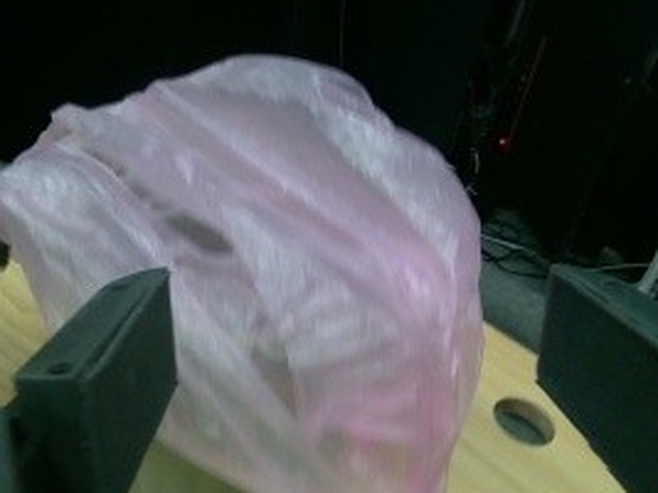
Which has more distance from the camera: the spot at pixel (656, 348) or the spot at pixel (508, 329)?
spot at pixel (508, 329)
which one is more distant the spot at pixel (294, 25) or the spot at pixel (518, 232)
spot at pixel (518, 232)
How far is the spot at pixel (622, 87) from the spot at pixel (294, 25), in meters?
0.91
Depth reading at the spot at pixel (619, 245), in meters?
1.97
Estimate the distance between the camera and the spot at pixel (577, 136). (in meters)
1.67
